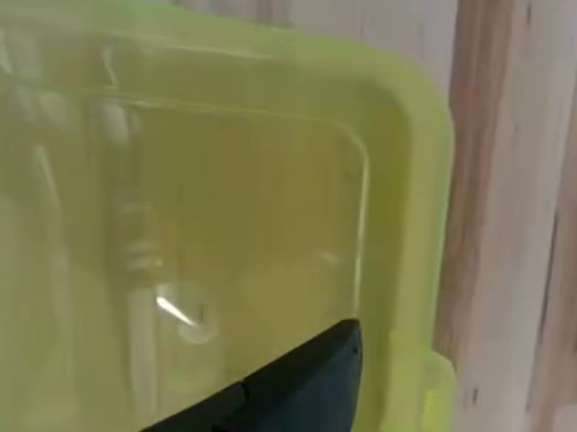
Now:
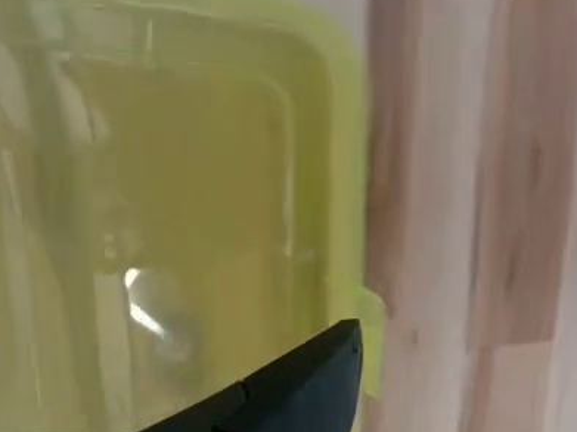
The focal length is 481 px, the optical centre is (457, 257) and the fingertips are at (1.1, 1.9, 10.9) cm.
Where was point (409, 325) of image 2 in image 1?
[470, 383]
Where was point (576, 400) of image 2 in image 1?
out of view
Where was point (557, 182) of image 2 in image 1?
out of view
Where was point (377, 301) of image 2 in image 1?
[445, 364]
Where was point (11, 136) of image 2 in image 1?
[58, 168]
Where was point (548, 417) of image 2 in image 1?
out of view
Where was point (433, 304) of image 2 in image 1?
[498, 362]
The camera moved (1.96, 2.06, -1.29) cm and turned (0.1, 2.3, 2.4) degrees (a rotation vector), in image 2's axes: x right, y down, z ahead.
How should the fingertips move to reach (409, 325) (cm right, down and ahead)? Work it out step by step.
In image 1: (470, 383)
Lens distortion: small
Corrected for the turn = (470, 383) rotated by (-0.1, -2.3, -2.4) degrees = (456, 384)
Shift in y = 384 - 325 = 59 px
Pixels from centre = 384 - 257 = 127 px
Depth = (focal length * move down - pixels from centre * move ahead) / shift = (481 * 2.06 - 127 * (-1.29)) / 59 = (990.86 - (-163.83)) / 59 = 1154.69 / 59 = 19.6 cm
Right of the camera = (x - centre x) * depth / focal length = (409 - 457) * 19.6 / 481 = -2.0 cm
Down from the camera = (y - centre y) * depth / focal length = (325 - 257) * 19.6 / 481 = 2.8 cm
From the fingertips = (right, down, depth) - fingertips = (-2.0, 2.8, 19.6) - (1.1, 1.9, 10.9) = (-3.1, 0.9, 8.7) cm
Between the fingers? no
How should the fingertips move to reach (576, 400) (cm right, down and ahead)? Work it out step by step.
In image 1: out of view, so can't triangulate
Estimated depth: about 23.8 cm
Right of the camera = (x - centre x) * depth / focal length = (576 - 457) * 23.8 / 481 = 5.9 cm
Down from the camera = (y - centre y) * depth / focal length = (400 - 257) * 23.8 / 481 = 7.1 cm
From the fingertips = (right, down, depth) - fingertips = (5.9, 7.1, 23.8) - (1.1, 1.9, 10.9) = (4.8, 5.2, 12.9) cm
Between the fingers? no
